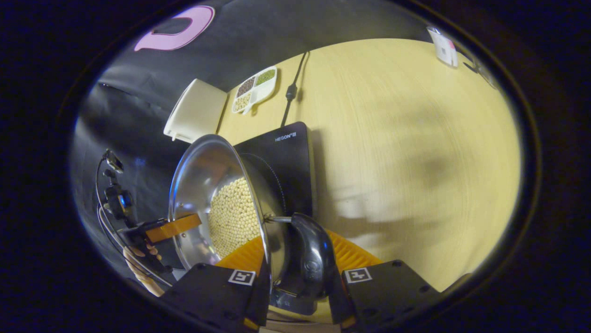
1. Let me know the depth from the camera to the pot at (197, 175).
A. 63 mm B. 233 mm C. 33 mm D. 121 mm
B
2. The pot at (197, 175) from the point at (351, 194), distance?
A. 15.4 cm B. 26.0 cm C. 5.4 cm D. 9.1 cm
B
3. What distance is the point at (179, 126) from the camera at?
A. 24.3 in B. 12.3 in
B
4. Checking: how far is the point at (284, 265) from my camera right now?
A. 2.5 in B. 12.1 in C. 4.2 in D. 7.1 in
C
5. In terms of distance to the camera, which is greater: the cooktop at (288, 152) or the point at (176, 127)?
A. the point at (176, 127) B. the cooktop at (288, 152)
A
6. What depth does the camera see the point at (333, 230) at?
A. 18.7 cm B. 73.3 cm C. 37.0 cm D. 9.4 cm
A
